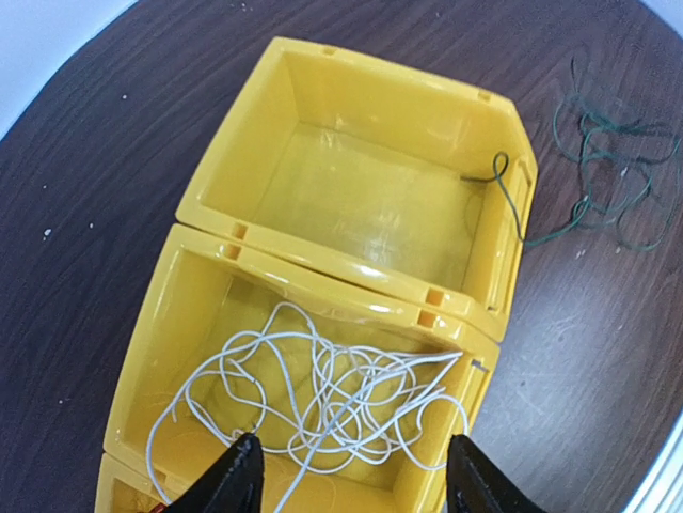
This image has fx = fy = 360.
Please give the horizontal and the vertical move that line up the jaws with the yellow bin located at (x=339, y=154). Give it in m.
Left: 0.011 meters / up: 0.059 meters.

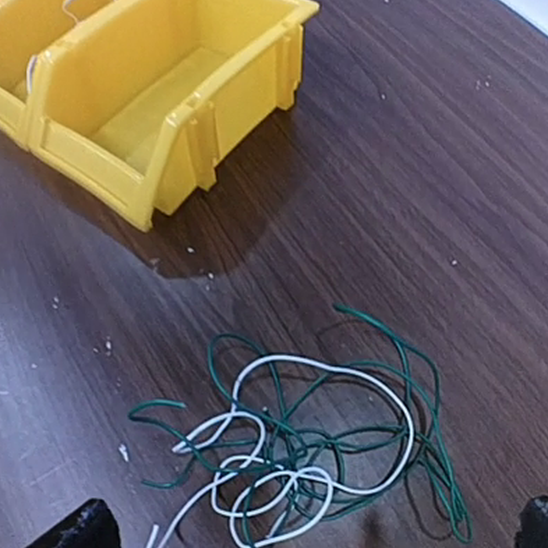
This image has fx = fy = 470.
Please give the horizontal and the vertical move that line up the jaws with the yellow bin located at (x=127, y=66). Give it in m.
Left: 0.137 meters / up: 0.110 meters.

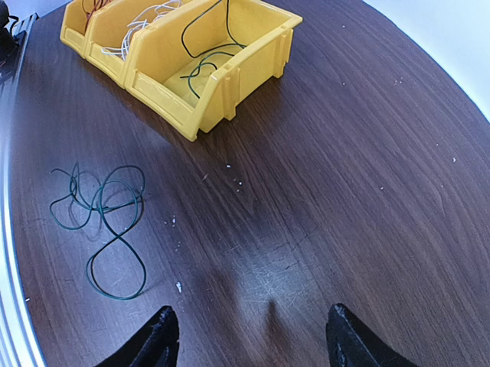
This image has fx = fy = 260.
Please give the horizontal and the vertical move that line up the jaws with the yellow bin located at (x=158, y=60). Give it in m.
Left: 0.108 meters / up: 0.109 meters.

